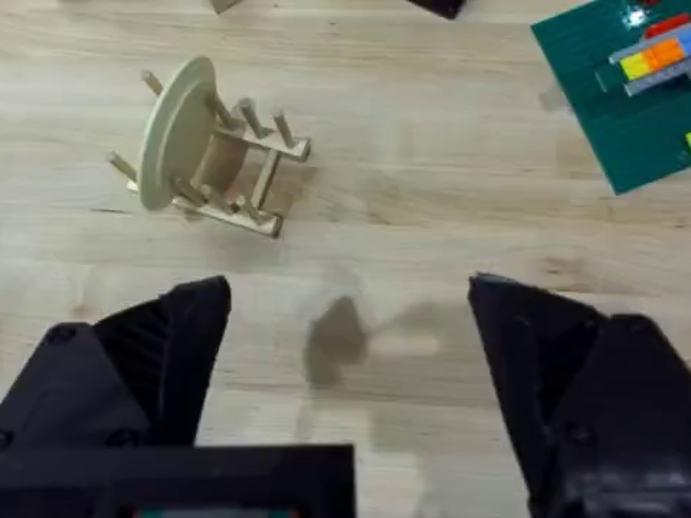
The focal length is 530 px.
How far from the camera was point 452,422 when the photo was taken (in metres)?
0.393

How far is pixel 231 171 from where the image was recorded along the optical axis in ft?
1.430

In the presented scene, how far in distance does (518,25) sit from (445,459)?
0.359 metres

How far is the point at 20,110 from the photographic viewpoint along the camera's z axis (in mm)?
457

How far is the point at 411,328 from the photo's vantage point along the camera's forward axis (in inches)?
16.00

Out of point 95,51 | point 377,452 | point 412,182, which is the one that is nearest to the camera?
point 377,452

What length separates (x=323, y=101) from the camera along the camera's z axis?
443 millimetres

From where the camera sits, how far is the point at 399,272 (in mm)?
414

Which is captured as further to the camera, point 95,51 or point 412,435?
point 95,51

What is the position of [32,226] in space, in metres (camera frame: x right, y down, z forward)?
(-0.261, -0.027, 0.438)

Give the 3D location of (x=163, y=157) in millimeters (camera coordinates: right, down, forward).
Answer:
(-117, -65, 337)

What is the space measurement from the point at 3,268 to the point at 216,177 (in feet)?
0.624

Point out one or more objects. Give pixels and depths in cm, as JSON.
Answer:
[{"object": "dish rack", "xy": [218, 158], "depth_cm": 43.8}, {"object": "pale yellowish plate", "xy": [174, 130], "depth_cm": 33.9}, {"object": "table", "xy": [457, 216], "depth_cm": 41.9}]

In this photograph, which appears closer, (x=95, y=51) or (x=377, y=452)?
(x=377, y=452)

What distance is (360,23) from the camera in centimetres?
45.3

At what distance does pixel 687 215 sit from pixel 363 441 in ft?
1.000

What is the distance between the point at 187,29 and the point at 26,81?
0.490ft

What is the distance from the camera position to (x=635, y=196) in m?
0.414
